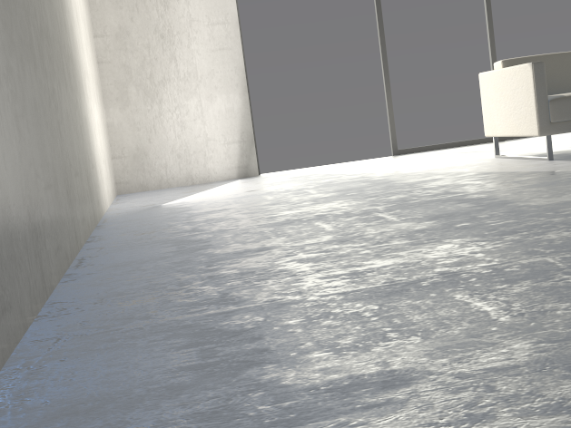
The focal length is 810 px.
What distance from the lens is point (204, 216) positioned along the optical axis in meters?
4.13

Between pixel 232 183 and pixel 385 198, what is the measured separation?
102 inches

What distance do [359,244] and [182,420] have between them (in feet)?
4.84

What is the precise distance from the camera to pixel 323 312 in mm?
1769

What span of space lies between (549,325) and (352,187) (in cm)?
326

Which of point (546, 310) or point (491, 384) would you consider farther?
point (546, 310)

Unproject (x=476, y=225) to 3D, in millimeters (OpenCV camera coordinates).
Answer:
(641, 38, 2700)

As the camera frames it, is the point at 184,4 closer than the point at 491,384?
No

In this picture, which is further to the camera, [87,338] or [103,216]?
[103,216]

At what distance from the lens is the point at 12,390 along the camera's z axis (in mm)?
1488

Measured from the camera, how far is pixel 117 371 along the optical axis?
4.99ft

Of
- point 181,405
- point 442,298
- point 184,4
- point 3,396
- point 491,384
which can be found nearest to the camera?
point 491,384

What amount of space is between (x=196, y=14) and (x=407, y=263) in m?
4.94

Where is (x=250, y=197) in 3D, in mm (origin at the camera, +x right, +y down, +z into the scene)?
(-215, -102, 4904)

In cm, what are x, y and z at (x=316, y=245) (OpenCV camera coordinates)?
(10, 11, 272)

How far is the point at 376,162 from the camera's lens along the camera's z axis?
6632mm

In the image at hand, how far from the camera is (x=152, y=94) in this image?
21.9 feet

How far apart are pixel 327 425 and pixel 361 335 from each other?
1.44 feet

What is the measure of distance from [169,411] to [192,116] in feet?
18.5

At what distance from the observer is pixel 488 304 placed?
65.2 inches

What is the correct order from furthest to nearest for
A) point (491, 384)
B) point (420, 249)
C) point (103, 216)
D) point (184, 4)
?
point (184, 4) > point (103, 216) > point (420, 249) > point (491, 384)

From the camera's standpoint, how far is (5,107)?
2113 mm

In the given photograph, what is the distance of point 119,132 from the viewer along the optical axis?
666 cm
